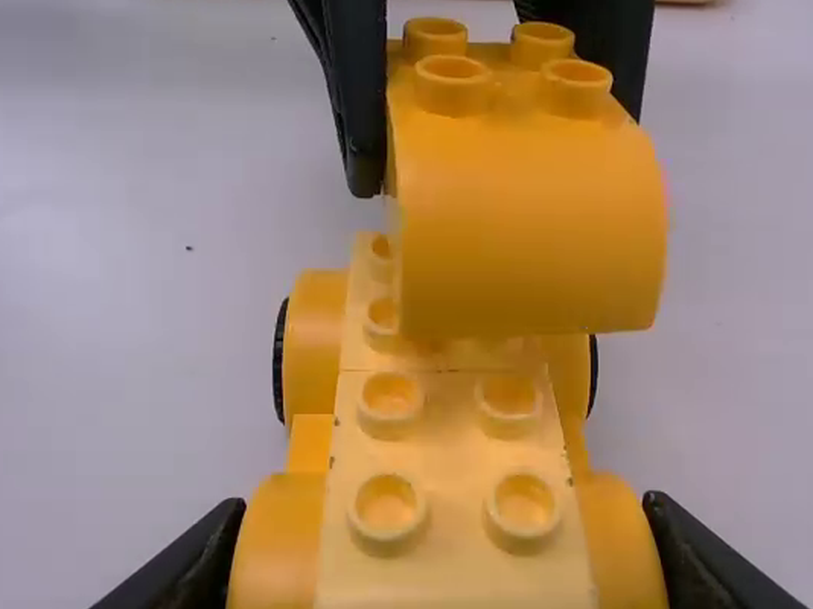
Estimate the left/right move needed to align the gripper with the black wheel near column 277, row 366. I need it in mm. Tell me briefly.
30 millimetres left or so.
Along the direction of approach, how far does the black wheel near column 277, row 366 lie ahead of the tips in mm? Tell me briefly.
21 millimetres forward.
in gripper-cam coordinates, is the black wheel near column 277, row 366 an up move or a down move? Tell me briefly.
Go up.
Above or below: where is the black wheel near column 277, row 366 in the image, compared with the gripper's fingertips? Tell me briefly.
The black wheel near column 277, row 366 appears above the gripper's fingertips in the image.
